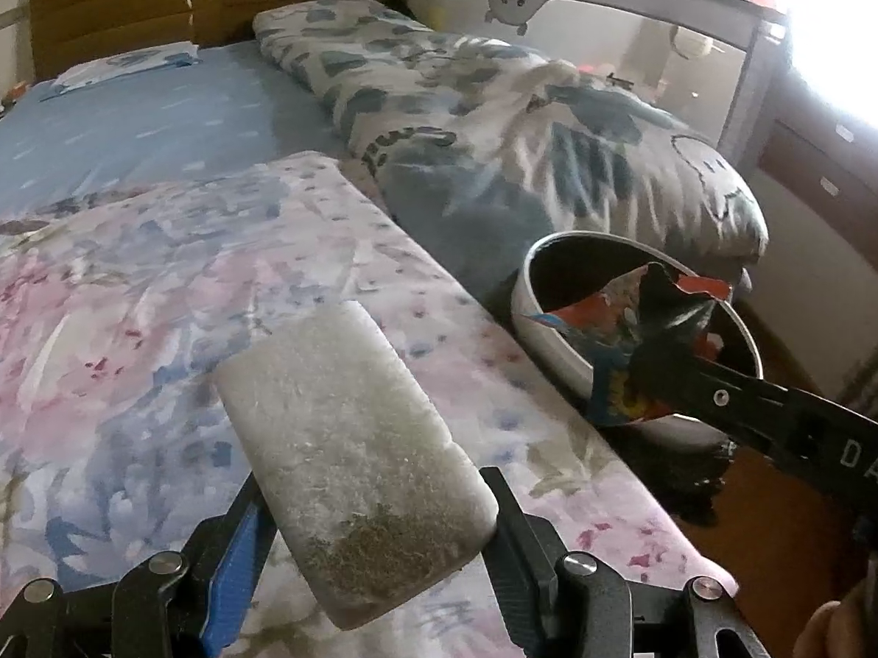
### check: width of the white foam block < 6 cm? Answer in JSON.
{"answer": true}

### So how far away from us is the patterned quilt near (489, 146) in this picture? Answer in cm. Answer in JSON.
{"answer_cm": 44.4}

### Tell me the distance from the viewpoint to the white foam block. Answer in cm. Answer in JSON.
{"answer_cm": 9.6}

### Please report the distance between the lens and the floral bedspread near (23, 418). Answer in cm. Answer in JSON.
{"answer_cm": 21.0}

